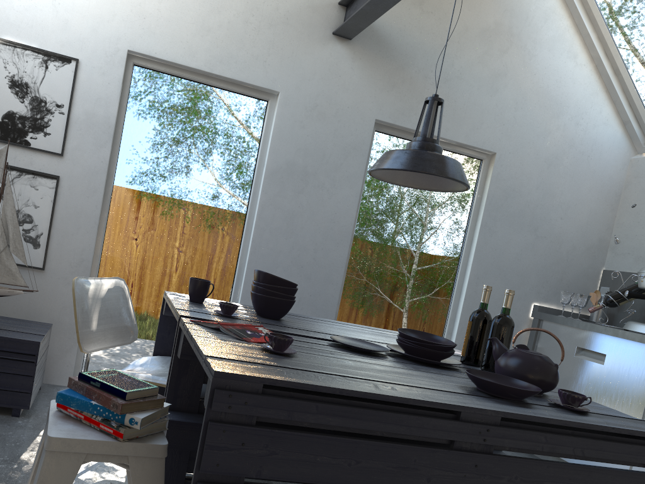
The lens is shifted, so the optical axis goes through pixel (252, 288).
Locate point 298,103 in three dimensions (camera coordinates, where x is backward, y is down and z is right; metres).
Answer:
(-3.63, -1.23, 0.30)

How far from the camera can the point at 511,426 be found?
1545 mm

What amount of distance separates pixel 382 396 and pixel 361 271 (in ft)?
8.55

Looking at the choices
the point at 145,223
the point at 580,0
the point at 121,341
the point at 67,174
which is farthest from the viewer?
the point at 580,0

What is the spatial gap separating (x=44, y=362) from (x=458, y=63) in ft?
11.2

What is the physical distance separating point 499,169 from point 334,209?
132cm

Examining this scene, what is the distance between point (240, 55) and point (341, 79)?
70cm

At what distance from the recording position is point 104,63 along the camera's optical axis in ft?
10.9

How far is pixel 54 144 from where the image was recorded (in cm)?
331

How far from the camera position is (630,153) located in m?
4.28

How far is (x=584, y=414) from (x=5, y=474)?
214 centimetres

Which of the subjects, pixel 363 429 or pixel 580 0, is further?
pixel 580 0

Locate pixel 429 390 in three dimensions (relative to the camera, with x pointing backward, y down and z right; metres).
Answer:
(-1.60, 0.30, 0.51)

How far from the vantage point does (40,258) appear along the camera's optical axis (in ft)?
11.0

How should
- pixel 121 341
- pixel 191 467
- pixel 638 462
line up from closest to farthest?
1. pixel 638 462
2. pixel 191 467
3. pixel 121 341

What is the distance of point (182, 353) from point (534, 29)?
12.1ft

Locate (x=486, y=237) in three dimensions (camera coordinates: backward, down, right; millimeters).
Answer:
(-4076, -383, 1722)

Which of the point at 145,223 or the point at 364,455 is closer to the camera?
the point at 364,455

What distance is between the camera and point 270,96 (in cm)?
364

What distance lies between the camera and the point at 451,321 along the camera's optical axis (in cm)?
415

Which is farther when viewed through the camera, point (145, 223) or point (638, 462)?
point (145, 223)

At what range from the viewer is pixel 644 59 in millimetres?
3883

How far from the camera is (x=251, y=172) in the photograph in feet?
12.2
